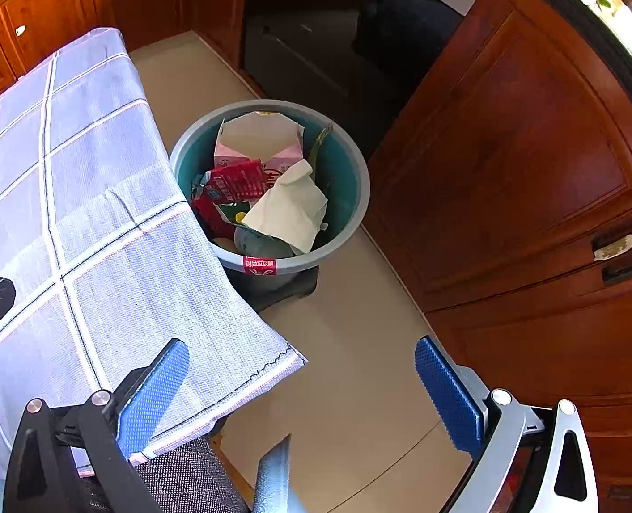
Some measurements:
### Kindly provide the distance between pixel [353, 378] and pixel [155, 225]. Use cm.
Around 59 centimeters, point to point.

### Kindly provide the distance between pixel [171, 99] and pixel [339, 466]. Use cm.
Around 122 centimeters, point to point.

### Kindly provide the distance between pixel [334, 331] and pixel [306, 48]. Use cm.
Around 67 centimeters, point to point.

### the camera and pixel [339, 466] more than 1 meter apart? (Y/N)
N

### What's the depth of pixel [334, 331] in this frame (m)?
About 0.65 meters.

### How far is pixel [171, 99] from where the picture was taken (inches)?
Maybe 29 inches.

